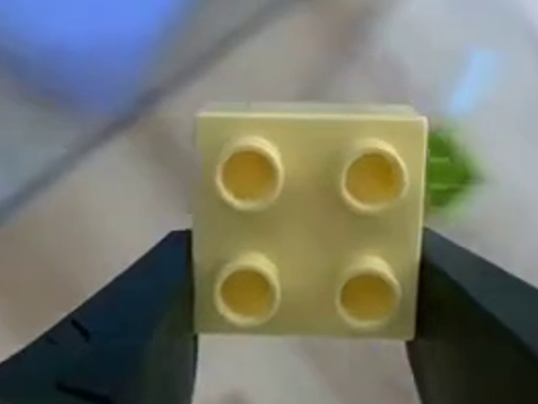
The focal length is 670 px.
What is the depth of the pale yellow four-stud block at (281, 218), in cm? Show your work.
Actual span ≈ 3.1 cm
Edge pixels: (195, 215), (423, 224)
Span in pixels = √((423 − 195)² + (224 − 215)²) = 228 px
Distance from the camera = focal length × actual span ÷ span in pixels = 670 × 3.1 ÷ 228 = 9.1 cm
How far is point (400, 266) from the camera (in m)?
0.091
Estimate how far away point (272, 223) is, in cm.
8.9
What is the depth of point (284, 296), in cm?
9.0
